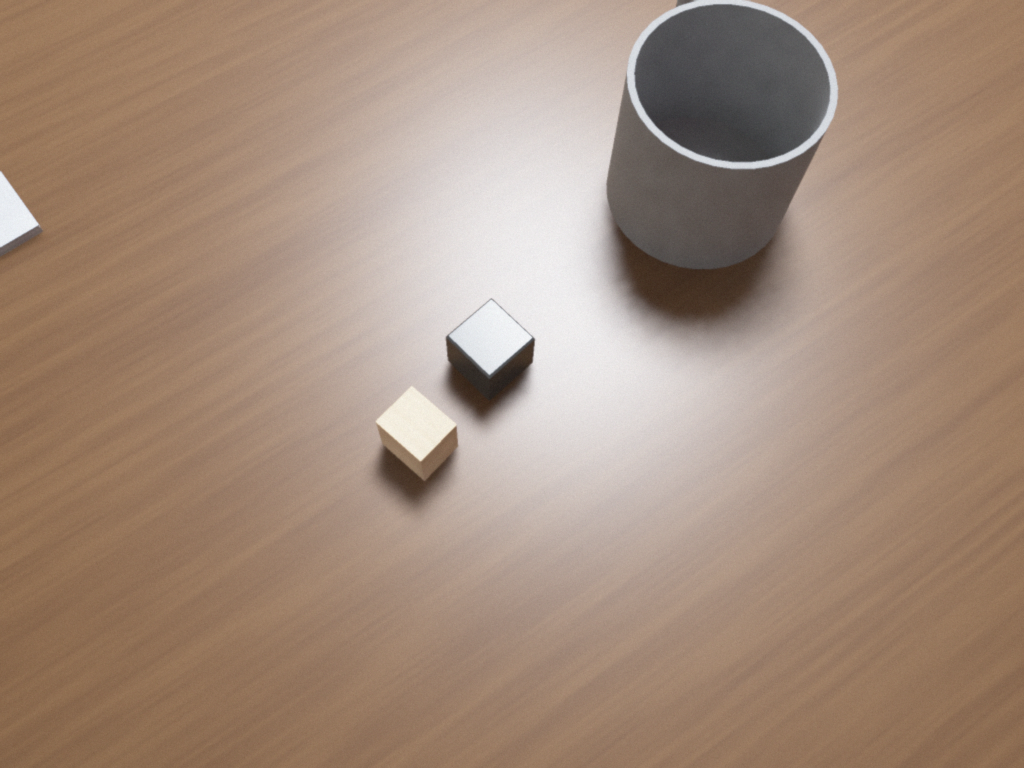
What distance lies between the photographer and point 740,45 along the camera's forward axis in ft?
1.526

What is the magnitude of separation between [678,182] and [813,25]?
0.599 ft

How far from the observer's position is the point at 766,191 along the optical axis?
0.431m

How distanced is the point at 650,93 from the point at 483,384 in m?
0.164

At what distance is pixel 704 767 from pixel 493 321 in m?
0.201

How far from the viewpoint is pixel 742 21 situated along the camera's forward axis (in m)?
0.452

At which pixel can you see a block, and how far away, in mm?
[490,349], 438 mm

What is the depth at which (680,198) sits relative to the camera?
439 mm

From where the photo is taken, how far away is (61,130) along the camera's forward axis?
1.674ft

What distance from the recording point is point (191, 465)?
0.444 meters

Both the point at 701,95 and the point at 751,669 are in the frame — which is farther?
the point at 701,95

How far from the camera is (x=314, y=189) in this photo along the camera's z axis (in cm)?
50.0

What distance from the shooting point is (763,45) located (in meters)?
0.459

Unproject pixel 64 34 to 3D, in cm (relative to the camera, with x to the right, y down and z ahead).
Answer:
(-23.4, -18.3, 53.4)

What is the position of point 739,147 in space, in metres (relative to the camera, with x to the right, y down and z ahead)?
(0.114, -0.118, 0.510)

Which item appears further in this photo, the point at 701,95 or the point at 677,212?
the point at 701,95

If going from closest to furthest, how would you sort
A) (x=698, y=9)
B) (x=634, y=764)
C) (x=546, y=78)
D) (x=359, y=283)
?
1. (x=634, y=764)
2. (x=698, y=9)
3. (x=359, y=283)
4. (x=546, y=78)

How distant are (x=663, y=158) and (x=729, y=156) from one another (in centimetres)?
9.8
